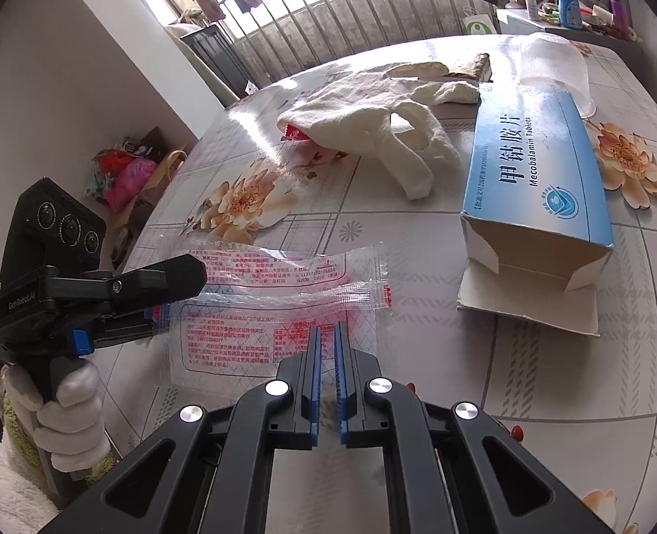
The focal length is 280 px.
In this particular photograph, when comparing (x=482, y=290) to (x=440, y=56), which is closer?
(x=482, y=290)

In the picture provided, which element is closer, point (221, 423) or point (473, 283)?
point (221, 423)

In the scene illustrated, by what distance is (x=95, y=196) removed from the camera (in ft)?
3.246

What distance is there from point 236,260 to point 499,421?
162 millimetres

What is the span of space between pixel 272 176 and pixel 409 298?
0.566 feet

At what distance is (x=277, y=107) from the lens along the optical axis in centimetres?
34.4

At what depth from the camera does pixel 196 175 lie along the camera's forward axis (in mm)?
340

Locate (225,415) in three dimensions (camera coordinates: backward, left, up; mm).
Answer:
(-71, 31, -45)

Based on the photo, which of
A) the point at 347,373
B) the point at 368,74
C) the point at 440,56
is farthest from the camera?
the point at 440,56

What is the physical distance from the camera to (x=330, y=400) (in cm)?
11.6

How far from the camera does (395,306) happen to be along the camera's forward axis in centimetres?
12.8

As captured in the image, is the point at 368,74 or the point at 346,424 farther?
the point at 368,74

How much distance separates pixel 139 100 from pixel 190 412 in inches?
54.34

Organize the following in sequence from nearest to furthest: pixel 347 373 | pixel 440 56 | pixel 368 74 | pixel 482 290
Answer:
1. pixel 347 373
2. pixel 482 290
3. pixel 368 74
4. pixel 440 56

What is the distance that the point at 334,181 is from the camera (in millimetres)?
196

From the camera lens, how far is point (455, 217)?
0.138 metres

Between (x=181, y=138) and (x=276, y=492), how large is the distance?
1.371m

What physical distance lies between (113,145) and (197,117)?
52.0 centimetres

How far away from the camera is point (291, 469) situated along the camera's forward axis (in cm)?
10.3

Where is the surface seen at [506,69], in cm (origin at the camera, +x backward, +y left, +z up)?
(-18.9, -18.8, 20.6)

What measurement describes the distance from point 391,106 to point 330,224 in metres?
0.090

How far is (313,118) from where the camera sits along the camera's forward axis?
0.196 metres

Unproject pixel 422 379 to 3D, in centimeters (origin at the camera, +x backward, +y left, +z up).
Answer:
(-10.5, -3.9, -4.7)
